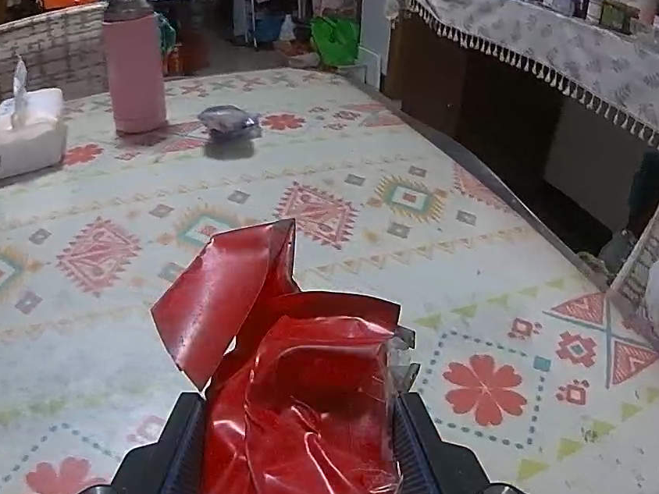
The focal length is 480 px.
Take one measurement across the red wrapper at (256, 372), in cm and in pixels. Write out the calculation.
Real span ≈ 5.1 cm
Edge pixels: (184, 372), (388, 374)
Span in pixels = √((388 − 184)² + (374 − 372)²) = 204 px
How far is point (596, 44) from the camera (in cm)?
90.2
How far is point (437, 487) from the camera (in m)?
0.08
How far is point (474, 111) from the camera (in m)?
1.52
